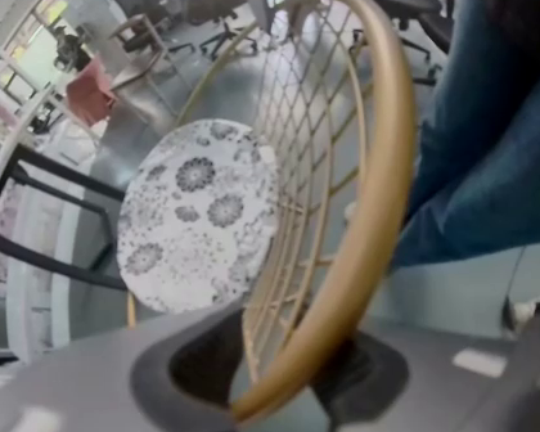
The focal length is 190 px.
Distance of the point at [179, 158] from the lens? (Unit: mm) The depth is 377 mm.
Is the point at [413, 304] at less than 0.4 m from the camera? nope
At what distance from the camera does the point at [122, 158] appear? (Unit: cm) I'd estimate 128.2 cm.
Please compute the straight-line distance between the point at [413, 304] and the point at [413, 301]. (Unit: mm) approx 10 mm
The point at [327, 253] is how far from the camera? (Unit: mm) That's 794 mm.
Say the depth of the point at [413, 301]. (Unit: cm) 64.0 cm or so.
